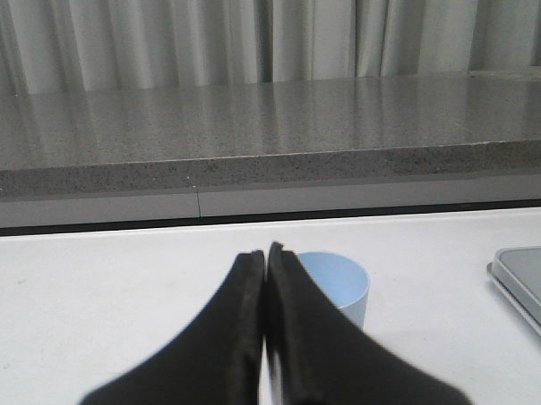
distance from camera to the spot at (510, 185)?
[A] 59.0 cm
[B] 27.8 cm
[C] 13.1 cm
A

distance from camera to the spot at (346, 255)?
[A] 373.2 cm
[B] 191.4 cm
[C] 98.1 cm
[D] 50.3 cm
D

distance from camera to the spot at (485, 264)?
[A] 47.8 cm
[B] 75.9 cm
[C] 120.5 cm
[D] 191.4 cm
A

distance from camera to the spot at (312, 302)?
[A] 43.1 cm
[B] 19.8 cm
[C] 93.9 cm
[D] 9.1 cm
D

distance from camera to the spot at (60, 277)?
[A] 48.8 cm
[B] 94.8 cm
A

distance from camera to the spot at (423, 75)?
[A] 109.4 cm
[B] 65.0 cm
A

